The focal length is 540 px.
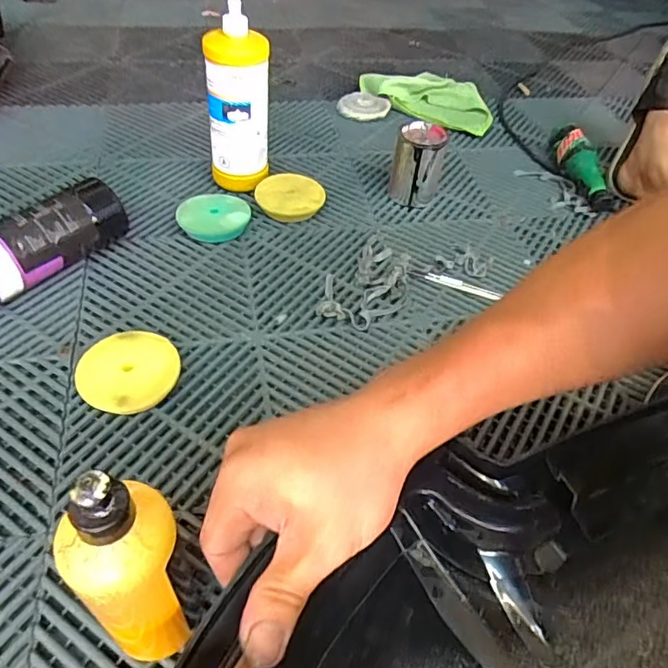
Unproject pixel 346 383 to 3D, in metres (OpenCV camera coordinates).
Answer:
(0.013, 0.054, 0.595)

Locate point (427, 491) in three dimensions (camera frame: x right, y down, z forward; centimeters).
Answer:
(5.1, 8.7, 30.0)

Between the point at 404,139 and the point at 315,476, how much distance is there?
2.068 feet

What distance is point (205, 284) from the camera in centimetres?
67.7

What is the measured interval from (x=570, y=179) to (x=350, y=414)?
780 mm

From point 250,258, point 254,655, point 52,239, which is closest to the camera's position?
point 254,655

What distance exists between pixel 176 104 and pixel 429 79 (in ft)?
1.558

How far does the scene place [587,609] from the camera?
0.996ft

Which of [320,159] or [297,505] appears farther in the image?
[320,159]

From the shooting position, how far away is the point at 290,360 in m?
0.610

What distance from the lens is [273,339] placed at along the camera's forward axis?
0.628 metres

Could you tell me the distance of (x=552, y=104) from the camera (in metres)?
1.085

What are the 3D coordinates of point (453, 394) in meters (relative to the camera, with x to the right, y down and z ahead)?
(0.058, 0.029, 0.263)

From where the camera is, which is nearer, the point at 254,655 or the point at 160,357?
the point at 254,655

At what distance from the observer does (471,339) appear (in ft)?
0.892

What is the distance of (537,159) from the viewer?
36.48 inches

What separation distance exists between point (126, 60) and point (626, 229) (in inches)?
43.14

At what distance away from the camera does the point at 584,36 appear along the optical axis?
4.410 feet

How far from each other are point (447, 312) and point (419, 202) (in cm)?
22.7

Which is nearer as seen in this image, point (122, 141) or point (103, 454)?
point (103, 454)

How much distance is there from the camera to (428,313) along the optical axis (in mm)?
676

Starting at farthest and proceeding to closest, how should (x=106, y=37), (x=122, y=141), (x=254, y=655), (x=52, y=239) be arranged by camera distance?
(x=106, y=37) → (x=122, y=141) → (x=52, y=239) → (x=254, y=655)

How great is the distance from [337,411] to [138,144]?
2.525 feet
